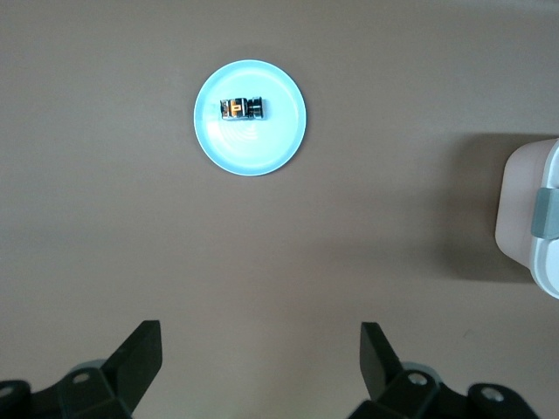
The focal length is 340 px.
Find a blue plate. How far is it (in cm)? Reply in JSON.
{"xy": [249, 147], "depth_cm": 57.6}
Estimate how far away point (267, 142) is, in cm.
57.3
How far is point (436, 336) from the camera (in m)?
0.622
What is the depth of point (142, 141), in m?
0.586
